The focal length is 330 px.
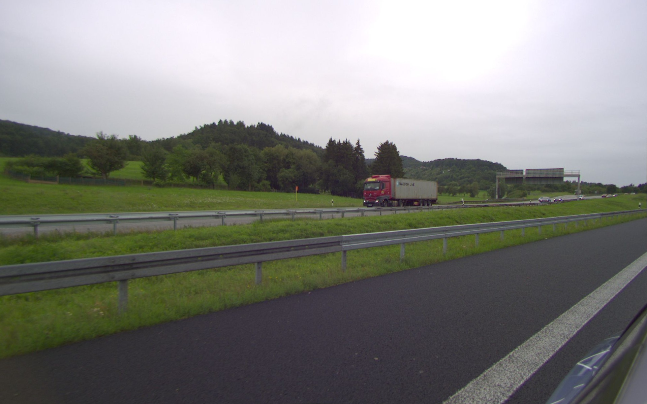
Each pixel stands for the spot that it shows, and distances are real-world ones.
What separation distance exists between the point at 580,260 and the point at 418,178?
3773cm

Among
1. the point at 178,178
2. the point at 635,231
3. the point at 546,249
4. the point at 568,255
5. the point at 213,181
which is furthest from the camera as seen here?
the point at 213,181

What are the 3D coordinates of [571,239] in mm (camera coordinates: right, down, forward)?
(9617, 1517, 12765)

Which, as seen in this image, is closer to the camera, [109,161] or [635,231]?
[635,231]

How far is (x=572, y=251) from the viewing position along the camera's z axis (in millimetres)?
9731

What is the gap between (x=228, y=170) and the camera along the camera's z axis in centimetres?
7142

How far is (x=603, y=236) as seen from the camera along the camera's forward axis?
13.8m

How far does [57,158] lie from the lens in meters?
41.6

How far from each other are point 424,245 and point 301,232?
3.93m

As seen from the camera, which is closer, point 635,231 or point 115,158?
point 635,231

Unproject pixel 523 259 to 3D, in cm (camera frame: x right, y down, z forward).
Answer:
(516, 148, 844)

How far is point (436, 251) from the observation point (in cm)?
886

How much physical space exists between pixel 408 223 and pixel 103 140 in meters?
48.4

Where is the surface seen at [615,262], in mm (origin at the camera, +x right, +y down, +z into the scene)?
(7152, 1489, 8074)

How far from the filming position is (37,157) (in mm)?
40414

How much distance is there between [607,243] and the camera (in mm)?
11502

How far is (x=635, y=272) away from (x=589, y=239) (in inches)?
266

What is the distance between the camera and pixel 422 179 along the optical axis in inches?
1821

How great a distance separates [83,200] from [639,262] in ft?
109

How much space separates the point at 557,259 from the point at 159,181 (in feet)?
175

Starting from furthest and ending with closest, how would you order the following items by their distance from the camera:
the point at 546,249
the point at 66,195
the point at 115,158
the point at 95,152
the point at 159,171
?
the point at 159,171, the point at 115,158, the point at 95,152, the point at 66,195, the point at 546,249

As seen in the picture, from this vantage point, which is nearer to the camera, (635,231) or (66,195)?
(635,231)

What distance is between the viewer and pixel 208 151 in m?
66.2
